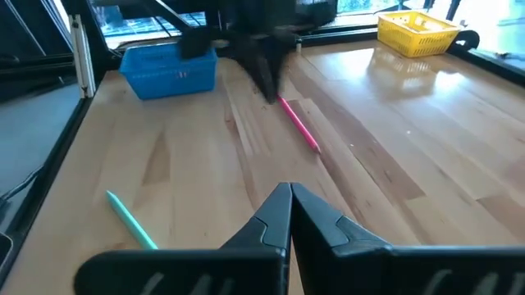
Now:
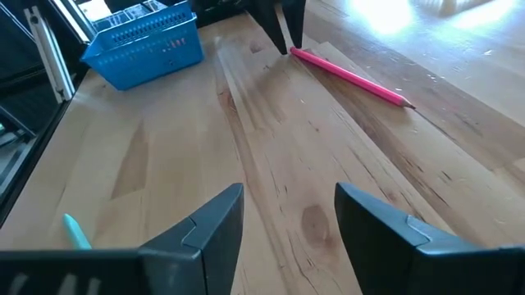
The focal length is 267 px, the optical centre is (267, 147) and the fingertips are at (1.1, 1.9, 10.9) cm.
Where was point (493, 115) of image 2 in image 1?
[401, 172]
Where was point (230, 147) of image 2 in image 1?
[234, 163]
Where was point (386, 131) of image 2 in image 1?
[340, 171]
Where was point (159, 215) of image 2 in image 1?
[183, 203]
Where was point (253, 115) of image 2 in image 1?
[252, 142]
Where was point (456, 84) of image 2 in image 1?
[386, 149]
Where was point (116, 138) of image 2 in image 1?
[141, 137]
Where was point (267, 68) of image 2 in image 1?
[264, 108]
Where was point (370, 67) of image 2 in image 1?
[337, 125]
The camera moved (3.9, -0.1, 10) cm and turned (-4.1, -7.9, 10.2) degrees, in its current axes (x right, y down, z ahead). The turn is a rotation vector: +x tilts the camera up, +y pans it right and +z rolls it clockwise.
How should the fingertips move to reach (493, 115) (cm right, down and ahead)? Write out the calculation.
In image 1: (401, 172)
Lens distortion: small
With the camera's turn undone = (401, 172) rotated by (4.1, 7.9, -10.2) degrees = (451, 125)
Parallax in x = 451 - 493 = -42 px
Pixels from centre = 451 - 267 = 184 px
Depth = (focal length * move right - pixels from centre * move ahead) / parallax = (267 * 3.9 - 184 * 10) / (-42) = (1041.3 - 1840) / (-42) = -798.7 / (-42) = 19.0 cm
Right of the camera ~ 16.3 cm
Down from the camera ~ -2.3 cm
From the fingertips = (right, down, depth) - fingertips = (16.3, -2.3, 19.0) - (1.1, 1.9, 10.9) = (15.2, -4.2, 8.1) cm
Is that point where the fingertips would close? no
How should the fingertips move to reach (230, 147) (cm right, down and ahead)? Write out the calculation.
In image 1: (234, 163)
Lens distortion: small
With the camera's turn undone = (234, 163) rotated by (4.1, 7.9, -10.2) degrees = (272, 146)
Parallax in x = 272 - 230 = 42 px
Pixels from centre = 272 - 267 = 5 px
Depth = (focal length * move right - pixels from centre * move ahead) / parallax = (267 * 3.9 - 5 * 10) / 42 = (1041.3 - 50) / 42 = 991.3 / 42 = 23.6 cm
Right of the camera = (x - centre x) * depth / focal length = (230 - 267) * 23.6 / 267 = -3.3 cm
Down from the camera = (y - centre y) * depth / focal length = (147 - 147) * 23.6 / 267 = 0.0 cm
From the fingertips = (right, down, depth) - fingertips = (-3.3, 0.0, 23.6) - (1.1, 1.9, 10.9) = (-4.4, -1.9, 12.7) cm
Is that point where the fingertips would close? no
